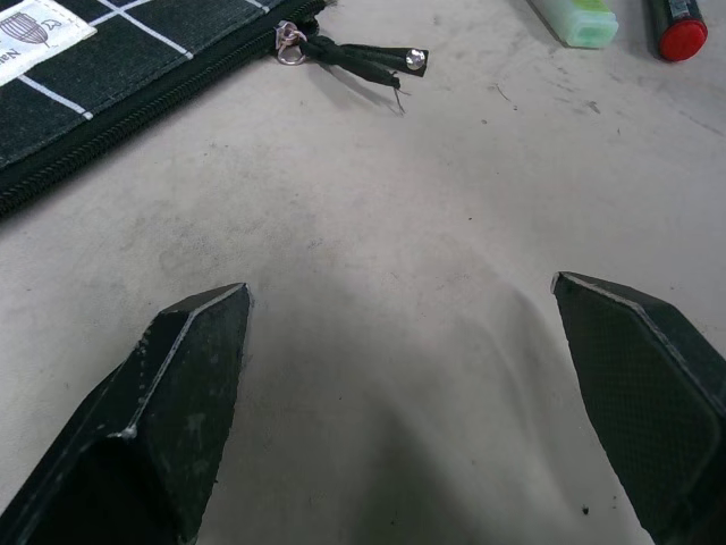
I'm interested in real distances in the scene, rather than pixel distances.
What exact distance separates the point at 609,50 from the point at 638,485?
0.191m

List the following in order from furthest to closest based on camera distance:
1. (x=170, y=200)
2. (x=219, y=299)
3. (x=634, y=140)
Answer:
(x=634, y=140), (x=170, y=200), (x=219, y=299)

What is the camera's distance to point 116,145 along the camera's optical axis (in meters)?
0.128

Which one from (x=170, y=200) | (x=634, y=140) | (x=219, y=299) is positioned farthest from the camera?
(x=634, y=140)

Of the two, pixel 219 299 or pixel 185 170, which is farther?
pixel 185 170

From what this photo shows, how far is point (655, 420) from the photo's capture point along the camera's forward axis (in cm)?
6.6

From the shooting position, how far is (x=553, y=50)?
186 millimetres

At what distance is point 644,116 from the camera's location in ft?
0.554

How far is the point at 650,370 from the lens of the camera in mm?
67

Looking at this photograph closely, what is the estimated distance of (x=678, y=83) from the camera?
183 millimetres

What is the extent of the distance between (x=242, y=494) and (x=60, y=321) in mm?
57

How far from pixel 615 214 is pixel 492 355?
6.7 centimetres

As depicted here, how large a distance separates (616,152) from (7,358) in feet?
0.609

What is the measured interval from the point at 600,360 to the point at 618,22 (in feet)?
0.675

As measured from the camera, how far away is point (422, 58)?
0.156 meters

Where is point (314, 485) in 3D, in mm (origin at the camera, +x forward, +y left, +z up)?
(88, 9, -42)

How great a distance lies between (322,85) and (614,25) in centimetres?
13.6

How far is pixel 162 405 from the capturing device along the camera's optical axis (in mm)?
62

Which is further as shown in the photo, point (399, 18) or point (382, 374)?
point (399, 18)

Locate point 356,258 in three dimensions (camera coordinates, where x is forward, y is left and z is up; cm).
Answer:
(11.8, 0.2, 0.4)

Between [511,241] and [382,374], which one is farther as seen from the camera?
[511,241]

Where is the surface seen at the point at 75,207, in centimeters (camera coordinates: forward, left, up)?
(11.5, 7.5, 1.8)

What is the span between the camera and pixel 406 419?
9.7 cm
